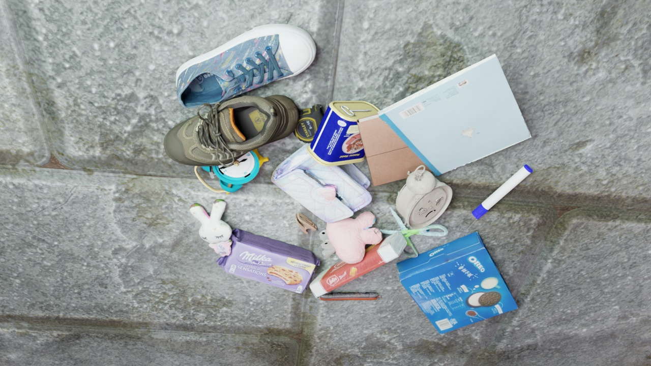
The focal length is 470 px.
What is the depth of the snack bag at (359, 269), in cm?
98.5
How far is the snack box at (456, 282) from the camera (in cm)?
106.0
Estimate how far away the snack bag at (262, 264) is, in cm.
99.9
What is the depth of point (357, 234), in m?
0.91
